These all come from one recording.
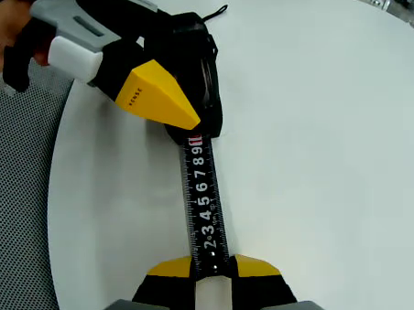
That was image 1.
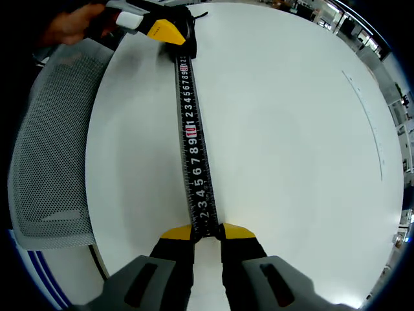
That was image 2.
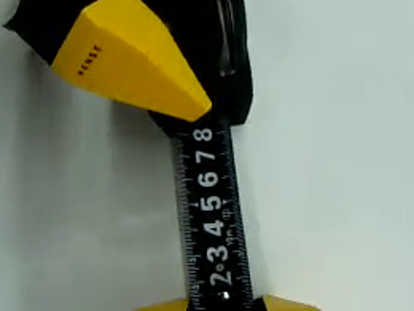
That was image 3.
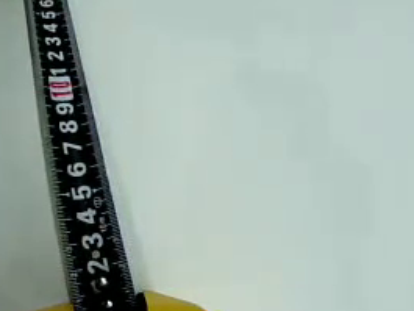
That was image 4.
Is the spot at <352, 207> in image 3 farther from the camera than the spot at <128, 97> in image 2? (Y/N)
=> N
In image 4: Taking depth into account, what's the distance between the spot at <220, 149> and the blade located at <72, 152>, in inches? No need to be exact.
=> 3 in
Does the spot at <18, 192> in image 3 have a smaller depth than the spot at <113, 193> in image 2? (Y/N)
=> N
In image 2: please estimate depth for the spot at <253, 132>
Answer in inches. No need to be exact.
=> 6 in
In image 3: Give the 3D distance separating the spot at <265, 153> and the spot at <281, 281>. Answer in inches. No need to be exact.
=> 2 in
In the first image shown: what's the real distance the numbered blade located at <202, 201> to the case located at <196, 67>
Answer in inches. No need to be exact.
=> 3 in
